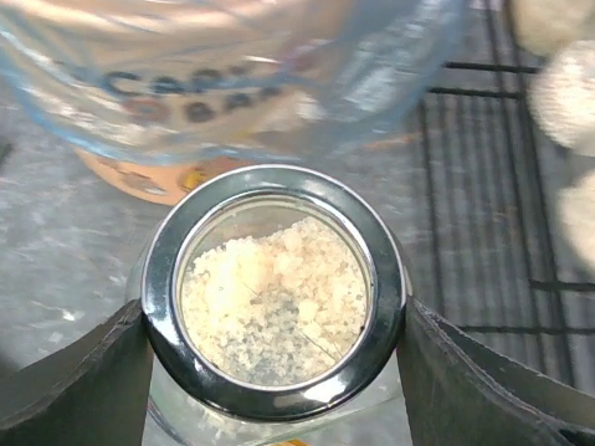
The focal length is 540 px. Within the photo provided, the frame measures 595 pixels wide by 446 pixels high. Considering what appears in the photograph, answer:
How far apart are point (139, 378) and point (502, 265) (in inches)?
14.88

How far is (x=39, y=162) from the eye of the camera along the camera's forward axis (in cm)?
43.3

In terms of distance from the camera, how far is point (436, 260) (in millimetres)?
441

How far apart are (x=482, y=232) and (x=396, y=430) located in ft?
0.58

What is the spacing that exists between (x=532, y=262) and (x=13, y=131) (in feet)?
1.45

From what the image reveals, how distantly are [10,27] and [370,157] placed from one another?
0.30 metres

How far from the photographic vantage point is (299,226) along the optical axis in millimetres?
147

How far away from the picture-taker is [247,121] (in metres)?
0.29

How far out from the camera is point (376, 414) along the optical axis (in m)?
0.39

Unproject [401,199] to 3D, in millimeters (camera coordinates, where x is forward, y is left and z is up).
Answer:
(458, -88, 19)

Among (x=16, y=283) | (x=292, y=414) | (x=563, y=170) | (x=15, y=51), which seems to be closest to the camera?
(x=292, y=414)

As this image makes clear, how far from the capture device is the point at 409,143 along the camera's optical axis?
1.569 feet

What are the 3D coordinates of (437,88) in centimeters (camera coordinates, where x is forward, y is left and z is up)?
(49.4, -12.7, 12.1)

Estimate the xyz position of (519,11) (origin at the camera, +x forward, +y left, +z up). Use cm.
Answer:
(33.0, -13.3, 12.6)

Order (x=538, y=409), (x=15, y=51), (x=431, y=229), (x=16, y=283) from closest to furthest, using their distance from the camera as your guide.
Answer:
(x=538, y=409)
(x=15, y=51)
(x=16, y=283)
(x=431, y=229)

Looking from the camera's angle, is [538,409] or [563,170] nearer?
[538,409]

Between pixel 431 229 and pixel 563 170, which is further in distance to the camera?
pixel 431 229

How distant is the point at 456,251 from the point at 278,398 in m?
0.34

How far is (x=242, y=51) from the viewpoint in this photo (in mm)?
233

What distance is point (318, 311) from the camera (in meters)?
0.14

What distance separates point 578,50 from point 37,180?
38.7cm

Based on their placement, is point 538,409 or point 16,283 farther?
point 16,283

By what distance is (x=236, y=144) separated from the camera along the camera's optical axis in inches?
11.68
